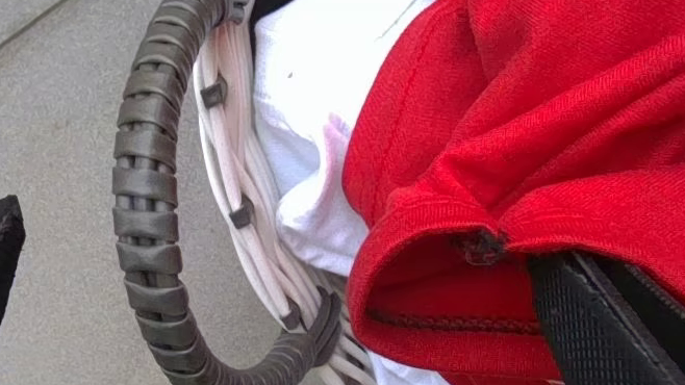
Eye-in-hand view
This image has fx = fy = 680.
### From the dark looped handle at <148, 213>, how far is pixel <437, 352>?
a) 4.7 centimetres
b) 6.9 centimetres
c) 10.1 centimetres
b

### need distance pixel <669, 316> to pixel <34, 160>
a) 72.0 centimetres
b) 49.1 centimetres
b

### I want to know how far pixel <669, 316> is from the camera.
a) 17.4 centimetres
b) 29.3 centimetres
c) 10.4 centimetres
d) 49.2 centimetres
c

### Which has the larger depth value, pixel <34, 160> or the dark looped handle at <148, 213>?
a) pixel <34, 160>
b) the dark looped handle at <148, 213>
a

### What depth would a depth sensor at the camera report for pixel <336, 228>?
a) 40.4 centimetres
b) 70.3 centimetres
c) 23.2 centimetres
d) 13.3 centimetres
c

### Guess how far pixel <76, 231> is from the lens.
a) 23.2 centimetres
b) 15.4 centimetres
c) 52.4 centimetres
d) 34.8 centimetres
c

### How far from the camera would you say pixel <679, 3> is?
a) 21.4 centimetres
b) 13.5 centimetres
b

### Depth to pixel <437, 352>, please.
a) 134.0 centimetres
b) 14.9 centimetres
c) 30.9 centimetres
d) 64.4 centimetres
b

